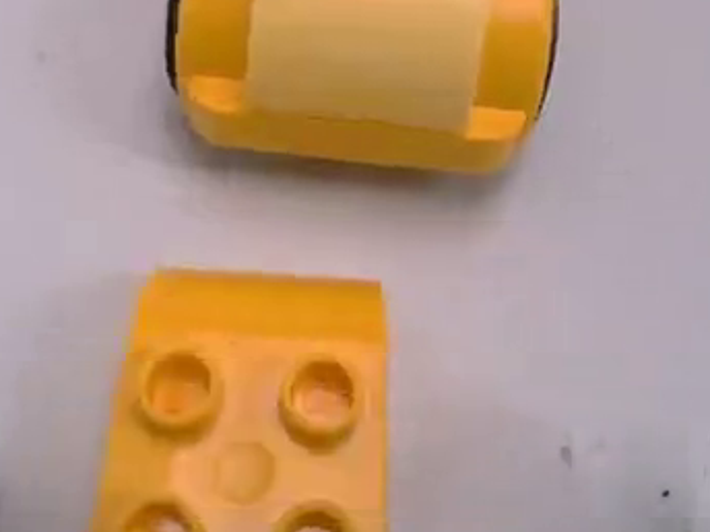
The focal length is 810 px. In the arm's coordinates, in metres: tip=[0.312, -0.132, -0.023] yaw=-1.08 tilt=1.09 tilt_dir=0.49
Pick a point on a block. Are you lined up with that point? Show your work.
Block: at (246, 469)
Going straight down, the gripper lands at: (349, 454)
Gap right in the picture ≈ -0.011 m
Gap up in the picture ≈ -0.003 m
Picture right, in the arm's axes = (cos(yaw), sin(yaw)) = (cos(-1.08), sin(-1.08)) = (0.471, -0.882)
Picture up, in the arm's axes = (-sin(yaw), cos(yaw)) = (0.882, 0.471)
Move = gap right × picture right + gap up × picture up = -0.011 × (0.471, -0.882) + (-0.003) × (0.882, 0.471) = (-0.008, 0.008) m
Goal = tip + move = (0.312, -0.132) + (-0.008, 0.008) = (0.304, -0.124) m
Length of the move = √((-0.008)² + 0.008²) = 0.011 m
Lined up (within 0.02 m)? 0.011 < 0.02, so yes
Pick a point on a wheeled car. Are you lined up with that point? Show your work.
Wheeled car: at (370, 31)
Going straight down, the gripper lands at: (349, 454)
Gap right in the picture ≈ 0.003 m
Gap up in the picture ≈ 0.053 m
Picture right, in the arm's axes = (cos(yaw), sin(yaw)) = (cos(-1.08), sin(-1.08)) = (0.471, -0.882)
Picture up, in the arm's axes = (-sin(yaw), cos(yaw)) = (0.882, 0.471)
Move = gap right × picture right + gap up × picture up = 0.003 × (0.471, -0.882) + 0.053 × (0.882, 0.471) = (0.048, 0.022) m
Goal = tip + move = (0.312, -0.132) + (0.048, 0.022) = (0.360, -0.110) m
Length of the move = √(0.048² + 0.022²) = 0.053 m
Lined up (within 0.02 m)? 0.053 ≥ 0.02, so no
